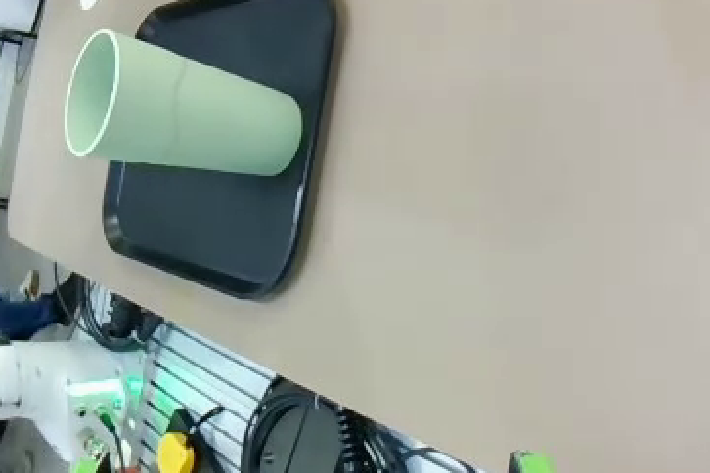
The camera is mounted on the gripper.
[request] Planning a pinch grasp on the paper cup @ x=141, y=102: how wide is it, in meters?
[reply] It's about 0.071 m across.
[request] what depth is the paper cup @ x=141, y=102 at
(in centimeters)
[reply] It's about 43.0 cm away.
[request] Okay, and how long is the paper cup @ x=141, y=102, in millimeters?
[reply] Roughly 175 mm at its longest.
